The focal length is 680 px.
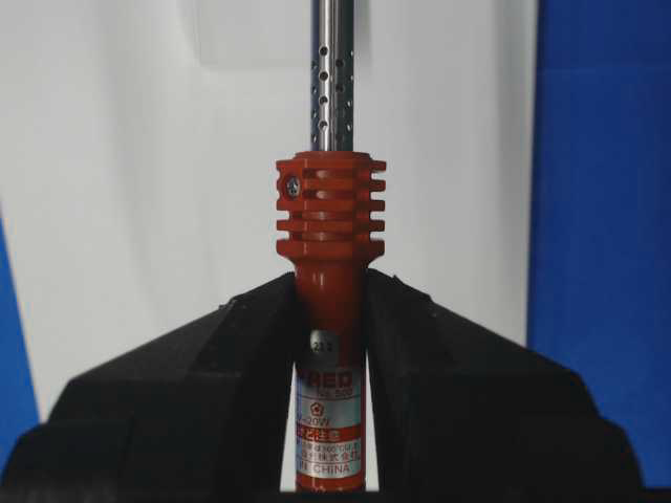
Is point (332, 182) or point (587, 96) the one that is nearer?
point (332, 182)

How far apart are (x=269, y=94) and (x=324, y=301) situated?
16.5cm

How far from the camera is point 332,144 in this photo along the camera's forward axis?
0.150m

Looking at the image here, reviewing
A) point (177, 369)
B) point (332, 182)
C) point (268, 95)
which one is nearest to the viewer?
point (177, 369)

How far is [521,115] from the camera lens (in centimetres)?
30.7

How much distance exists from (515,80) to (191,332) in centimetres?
24.2

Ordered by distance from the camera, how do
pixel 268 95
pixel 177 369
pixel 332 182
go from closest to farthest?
1. pixel 177 369
2. pixel 332 182
3. pixel 268 95

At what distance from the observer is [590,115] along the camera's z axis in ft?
1.021

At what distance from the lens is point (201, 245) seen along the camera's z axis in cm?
30.2

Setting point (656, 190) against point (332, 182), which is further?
point (656, 190)

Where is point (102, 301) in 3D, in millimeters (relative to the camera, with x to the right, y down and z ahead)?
(-102, 18, 303)

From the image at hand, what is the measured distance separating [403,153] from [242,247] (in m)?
0.083

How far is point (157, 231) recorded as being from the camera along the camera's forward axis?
0.977ft

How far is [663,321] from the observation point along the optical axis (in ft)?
1.129

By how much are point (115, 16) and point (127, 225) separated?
86 mm

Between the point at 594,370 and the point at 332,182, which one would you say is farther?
the point at 594,370

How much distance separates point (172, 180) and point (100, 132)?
35 mm

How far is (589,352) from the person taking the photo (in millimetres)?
344

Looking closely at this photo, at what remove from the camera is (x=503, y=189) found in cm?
31.5

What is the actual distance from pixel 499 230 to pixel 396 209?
51 millimetres

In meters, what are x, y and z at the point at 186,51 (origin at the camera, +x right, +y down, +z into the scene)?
(-0.060, -0.086, 0.280)

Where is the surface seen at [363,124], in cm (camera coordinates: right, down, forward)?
(1.4, -6.0, 29.8)

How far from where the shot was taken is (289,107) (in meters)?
0.292
